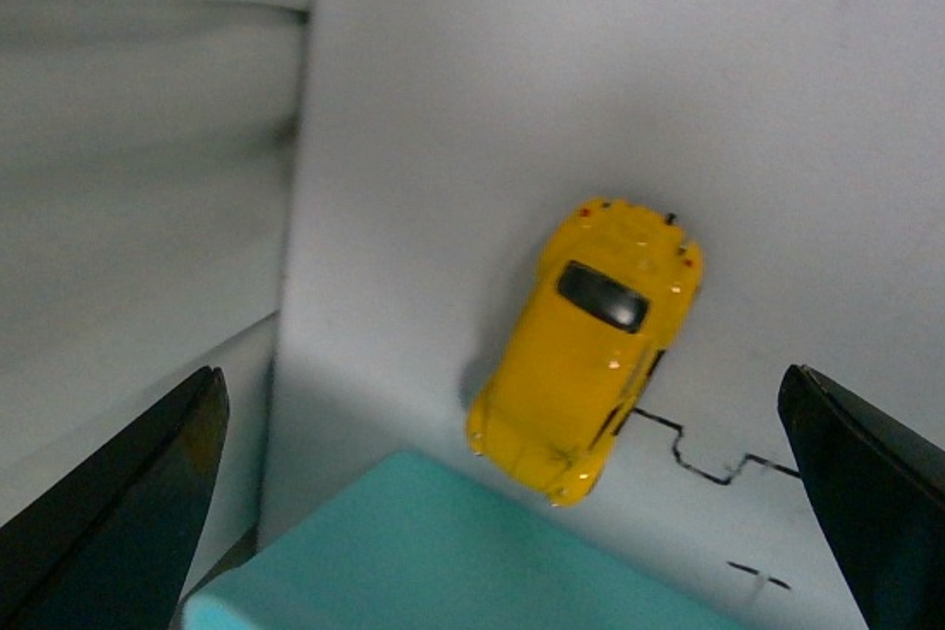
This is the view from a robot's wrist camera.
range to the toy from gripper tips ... 96 millimetres
